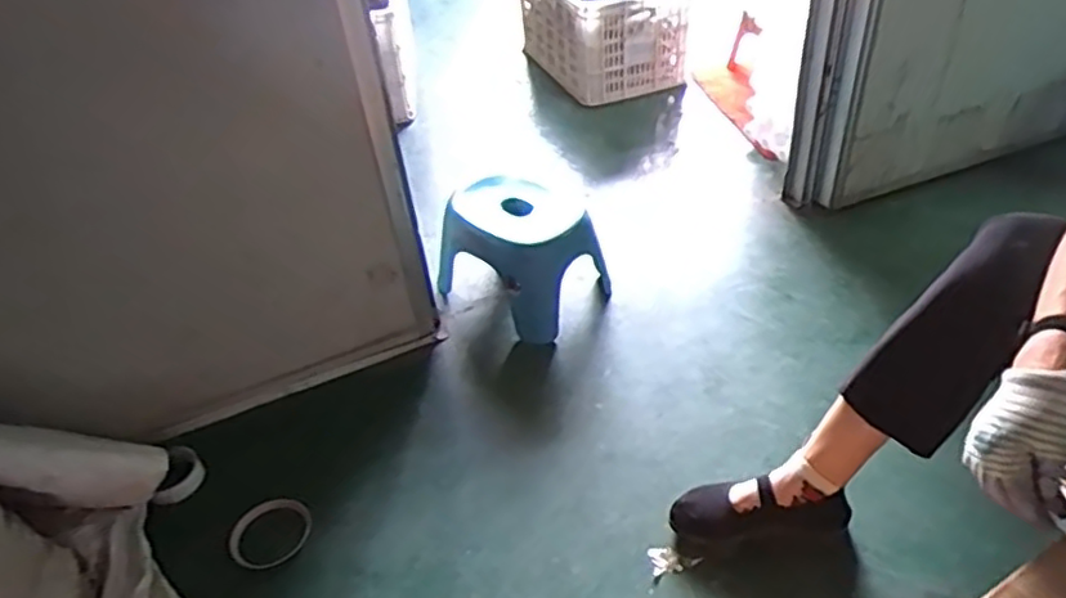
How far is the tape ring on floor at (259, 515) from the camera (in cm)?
107.4
